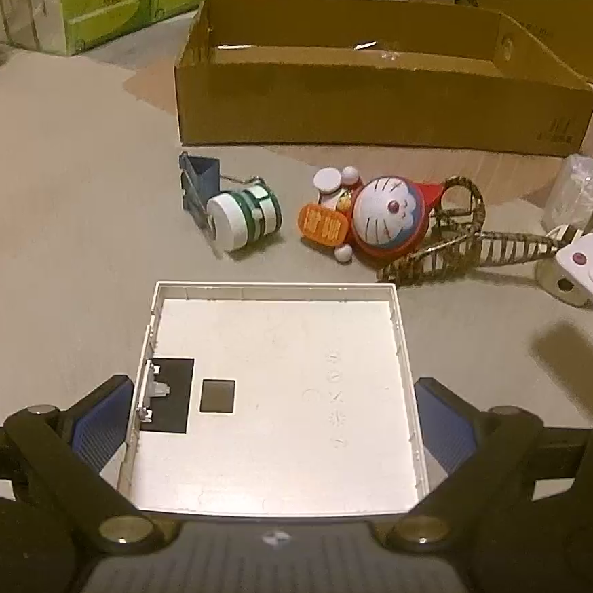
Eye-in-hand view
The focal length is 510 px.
Query: Image-space vertical direction of the cardboard box at (279, 68) relative to the green-and-white spool at (245, 215): up or down?
Result: up
Query: Looking at the white square tray at (320, 435), would the green-and-white spool at (245, 215) have to come closer to the camera or go farther from it to end up there?
Result: closer
Query: Hey, the place where the white square tray at (320, 435) is: how would the cardboard box at (279, 68) have to move to get there, in the camera's left/right, up/down and forward/back? [centimetres]
Result: 1.1 right, then 18.4 down, then 18.4 back
Query: With the gripper fingers opening to 2 centimeters, is the green-and-white spool at (245, 215) too wide to fit between them? Yes or no?
Result: Yes.
